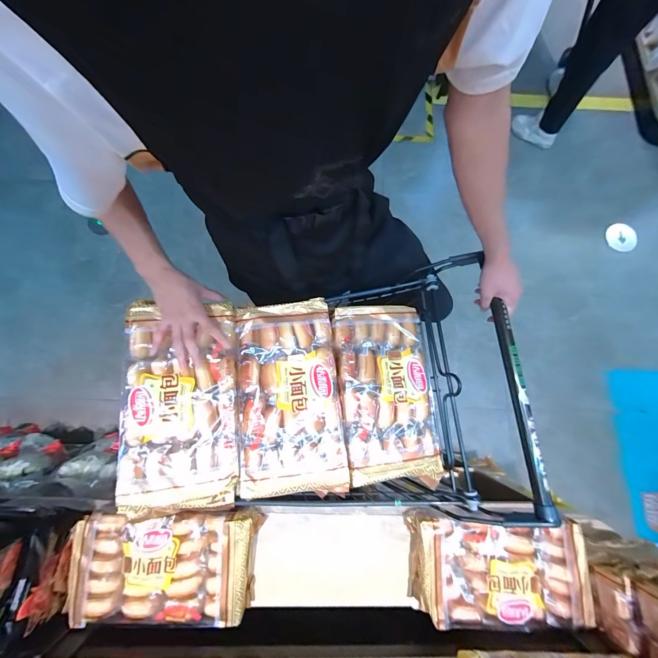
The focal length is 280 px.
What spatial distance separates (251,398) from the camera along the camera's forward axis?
52.6cm

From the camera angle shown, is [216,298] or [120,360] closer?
[216,298]

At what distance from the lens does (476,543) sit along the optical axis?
1.876 feet

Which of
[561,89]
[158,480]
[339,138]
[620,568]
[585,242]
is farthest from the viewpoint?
[585,242]

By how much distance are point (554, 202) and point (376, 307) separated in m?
2.026

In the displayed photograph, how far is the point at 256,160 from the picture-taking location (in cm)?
25.7

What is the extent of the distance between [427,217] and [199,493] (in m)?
1.554

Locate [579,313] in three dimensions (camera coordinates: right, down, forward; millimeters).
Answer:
(1501, -96, 1678)

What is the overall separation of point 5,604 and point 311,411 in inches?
23.44

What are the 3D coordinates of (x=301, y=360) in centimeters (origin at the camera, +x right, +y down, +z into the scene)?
(-5.4, 6.1, 54.1)

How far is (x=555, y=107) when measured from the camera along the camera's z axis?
4.903ft

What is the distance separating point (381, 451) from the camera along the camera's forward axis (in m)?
0.522

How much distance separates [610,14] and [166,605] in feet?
8.302

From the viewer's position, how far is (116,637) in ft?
1.709

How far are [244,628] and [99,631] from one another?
0.886 feet

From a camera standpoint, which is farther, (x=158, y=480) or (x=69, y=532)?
(x=69, y=532)

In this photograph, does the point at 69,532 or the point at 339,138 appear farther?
the point at 69,532

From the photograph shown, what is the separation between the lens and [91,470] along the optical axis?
0.785 metres

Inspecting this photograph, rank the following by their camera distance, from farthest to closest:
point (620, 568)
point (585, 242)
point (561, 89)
1. point (585, 242)
2. point (561, 89)
3. point (620, 568)

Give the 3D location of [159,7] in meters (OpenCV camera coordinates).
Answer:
(-0.099, -0.187, 0.163)

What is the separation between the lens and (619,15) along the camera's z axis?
47.79 inches

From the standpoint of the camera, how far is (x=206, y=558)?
0.560m

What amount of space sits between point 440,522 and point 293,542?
1.159 feet
